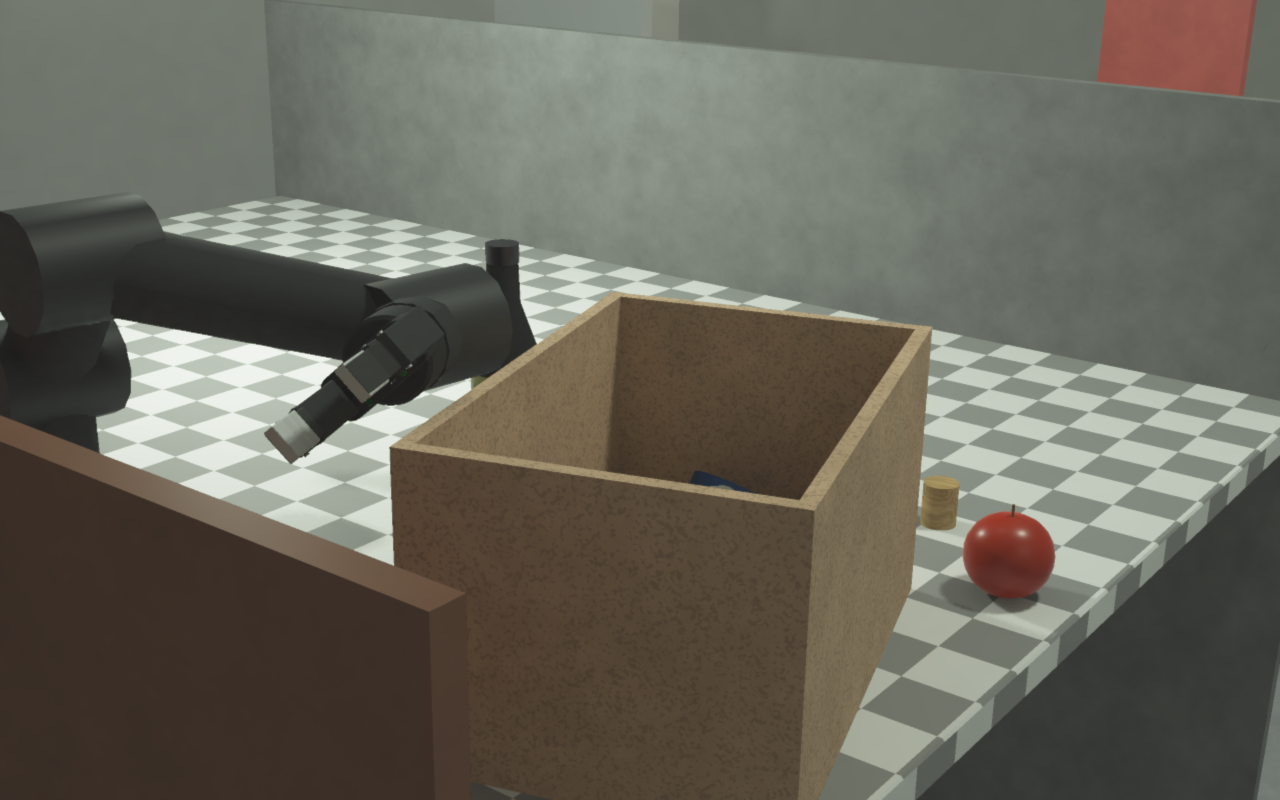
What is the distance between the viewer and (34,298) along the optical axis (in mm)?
1138

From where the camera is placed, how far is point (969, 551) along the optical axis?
1.241m

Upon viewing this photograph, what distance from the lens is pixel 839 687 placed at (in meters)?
1.003

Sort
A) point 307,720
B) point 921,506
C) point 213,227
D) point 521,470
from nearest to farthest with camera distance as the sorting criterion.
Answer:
point 307,720, point 521,470, point 921,506, point 213,227

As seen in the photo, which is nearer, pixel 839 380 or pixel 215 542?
pixel 215 542

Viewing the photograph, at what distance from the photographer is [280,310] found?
1199 mm

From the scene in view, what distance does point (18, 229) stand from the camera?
1130 millimetres

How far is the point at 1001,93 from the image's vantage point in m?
1.829

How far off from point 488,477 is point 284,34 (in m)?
1.812

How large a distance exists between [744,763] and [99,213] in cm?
63.1

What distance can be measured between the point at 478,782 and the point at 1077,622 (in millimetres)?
505

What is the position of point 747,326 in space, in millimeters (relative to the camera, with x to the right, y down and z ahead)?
(84, -58, 1234)

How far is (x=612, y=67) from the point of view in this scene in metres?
2.161

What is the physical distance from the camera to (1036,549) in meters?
1.221

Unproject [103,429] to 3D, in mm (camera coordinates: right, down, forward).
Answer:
(-540, 30, 1582)

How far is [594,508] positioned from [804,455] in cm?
38.3

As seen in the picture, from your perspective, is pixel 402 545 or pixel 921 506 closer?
pixel 402 545
